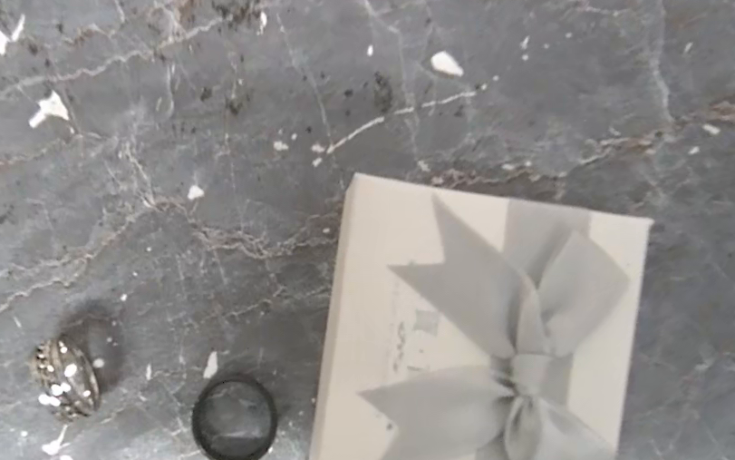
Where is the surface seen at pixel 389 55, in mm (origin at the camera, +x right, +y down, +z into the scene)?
(4, -45, 181)

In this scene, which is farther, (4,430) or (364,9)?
(364,9)

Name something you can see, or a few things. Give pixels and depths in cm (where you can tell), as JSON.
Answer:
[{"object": "silver patterned ring", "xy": [72, 372]}, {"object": "bow-topped box", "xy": [478, 353], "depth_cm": 15.6}]

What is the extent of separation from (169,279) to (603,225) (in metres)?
0.114

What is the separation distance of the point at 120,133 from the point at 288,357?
0.075m

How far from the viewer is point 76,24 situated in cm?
16.8

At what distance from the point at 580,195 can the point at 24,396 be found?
0.165 meters

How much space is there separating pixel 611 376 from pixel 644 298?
33 millimetres

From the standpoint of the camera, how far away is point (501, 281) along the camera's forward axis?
159 millimetres

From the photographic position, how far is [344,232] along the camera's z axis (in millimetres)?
160

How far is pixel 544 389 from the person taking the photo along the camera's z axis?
0.156 metres

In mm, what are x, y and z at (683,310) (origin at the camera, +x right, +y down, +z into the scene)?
(87, 22, 186)

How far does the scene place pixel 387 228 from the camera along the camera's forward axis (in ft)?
0.517

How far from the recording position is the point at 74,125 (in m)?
0.164

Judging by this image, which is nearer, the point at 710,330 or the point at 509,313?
the point at 509,313

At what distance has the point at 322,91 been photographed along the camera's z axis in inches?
6.97

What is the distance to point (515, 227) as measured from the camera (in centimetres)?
16.2
